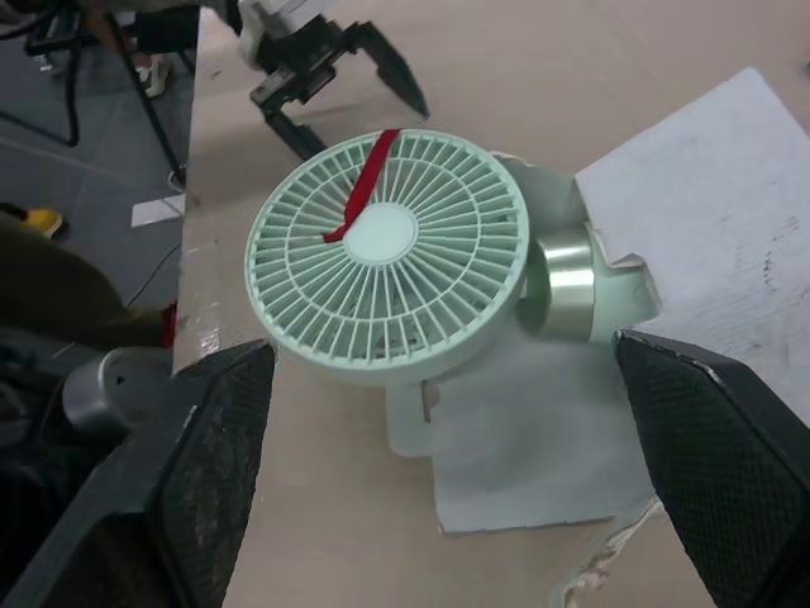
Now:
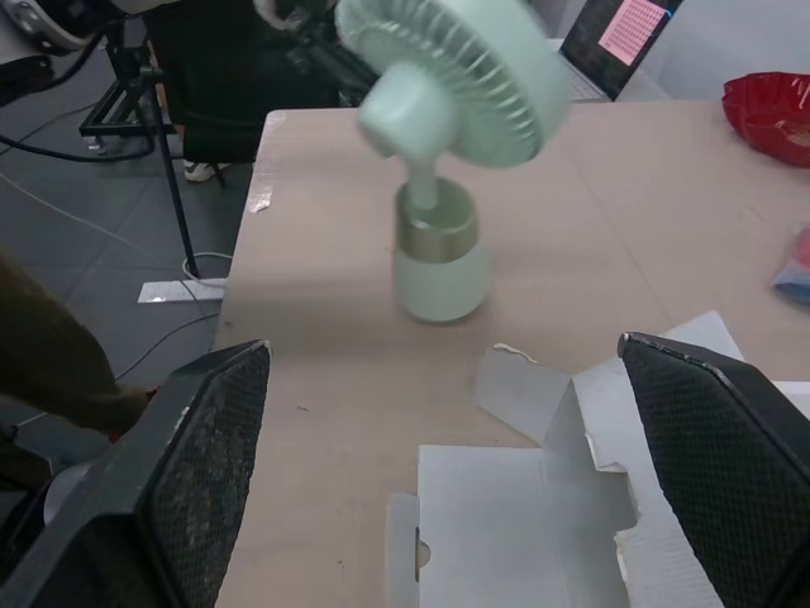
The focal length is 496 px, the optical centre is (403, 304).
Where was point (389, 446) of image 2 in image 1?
hidden
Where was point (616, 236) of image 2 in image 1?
[619, 43]
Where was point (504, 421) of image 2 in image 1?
hidden
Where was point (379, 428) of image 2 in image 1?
hidden
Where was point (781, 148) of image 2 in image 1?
out of view
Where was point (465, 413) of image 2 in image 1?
hidden
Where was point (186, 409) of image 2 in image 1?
on the gripper
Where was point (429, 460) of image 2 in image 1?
hidden
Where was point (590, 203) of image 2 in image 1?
[586, 12]
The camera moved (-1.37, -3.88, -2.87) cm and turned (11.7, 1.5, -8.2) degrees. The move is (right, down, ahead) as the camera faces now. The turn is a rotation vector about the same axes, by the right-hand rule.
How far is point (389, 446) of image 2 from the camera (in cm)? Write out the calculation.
Match in image 1: hidden, so can't triangulate
Estimated depth ~ 32.4 cm
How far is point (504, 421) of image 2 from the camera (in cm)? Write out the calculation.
Match in image 1: hidden, so can't triangulate
Estimated depth ~ 33.6 cm
